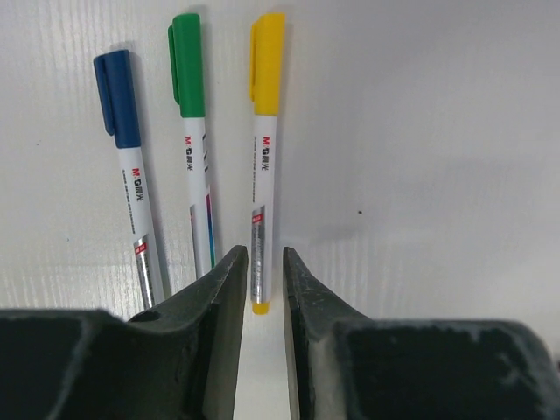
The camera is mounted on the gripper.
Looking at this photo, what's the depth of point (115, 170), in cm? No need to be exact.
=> 16
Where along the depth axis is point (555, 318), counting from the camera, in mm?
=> 195
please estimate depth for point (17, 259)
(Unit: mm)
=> 172
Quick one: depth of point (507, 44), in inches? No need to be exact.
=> 6
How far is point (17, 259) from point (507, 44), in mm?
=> 260
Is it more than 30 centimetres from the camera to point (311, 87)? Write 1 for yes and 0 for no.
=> 0
